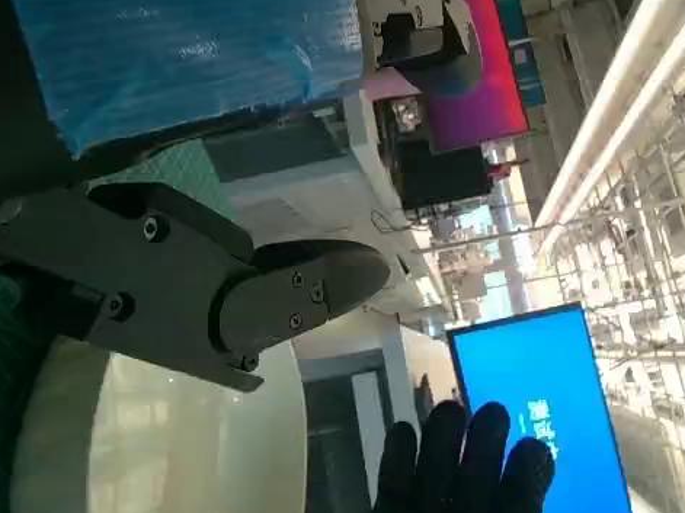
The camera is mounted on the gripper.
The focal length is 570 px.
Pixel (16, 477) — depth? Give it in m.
0.22 metres

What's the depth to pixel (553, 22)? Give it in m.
4.81 metres

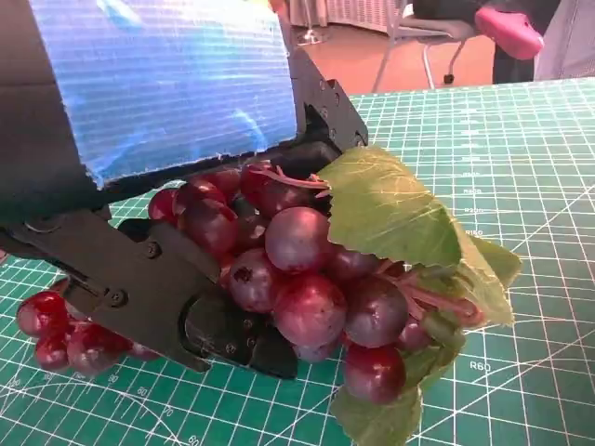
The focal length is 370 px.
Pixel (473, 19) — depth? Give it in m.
1.42 metres

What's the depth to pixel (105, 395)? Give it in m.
0.14 metres

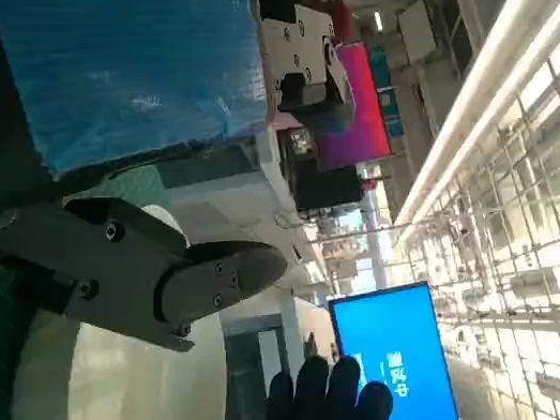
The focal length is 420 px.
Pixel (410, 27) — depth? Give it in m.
4.89 metres

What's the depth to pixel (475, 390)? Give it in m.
4.60 metres

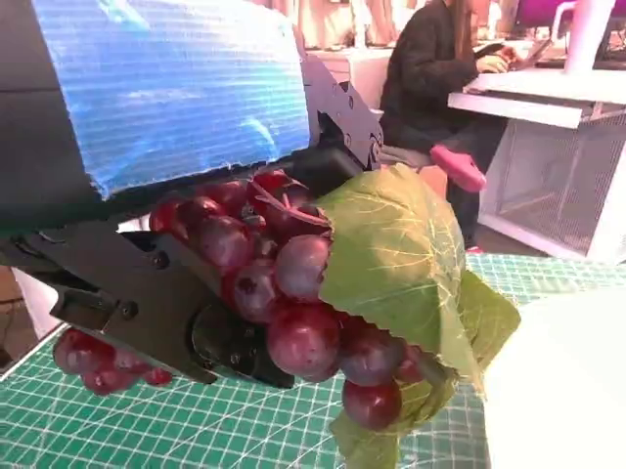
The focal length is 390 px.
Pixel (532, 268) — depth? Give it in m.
0.35 metres

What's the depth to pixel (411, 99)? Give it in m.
1.54 metres

